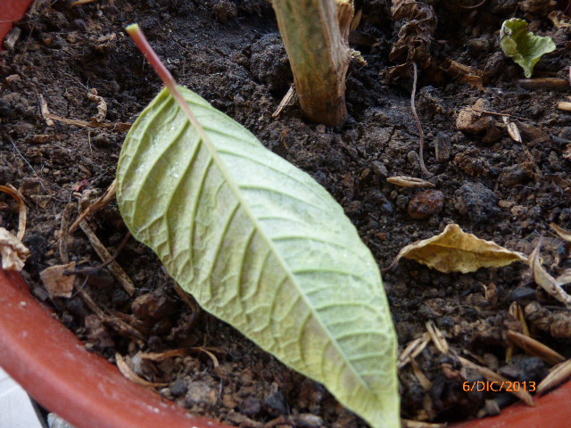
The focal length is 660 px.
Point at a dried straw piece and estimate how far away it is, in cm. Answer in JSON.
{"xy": [88, 124], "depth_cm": 15.6}
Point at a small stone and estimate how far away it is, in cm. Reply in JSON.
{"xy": [153, 305], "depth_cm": 12.9}
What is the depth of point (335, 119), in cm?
15.2
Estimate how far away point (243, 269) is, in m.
0.116
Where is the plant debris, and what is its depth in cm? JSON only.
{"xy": [459, 252], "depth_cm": 13.3}
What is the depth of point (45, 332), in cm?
12.5
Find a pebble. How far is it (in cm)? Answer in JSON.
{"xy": [477, 202], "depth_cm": 14.0}
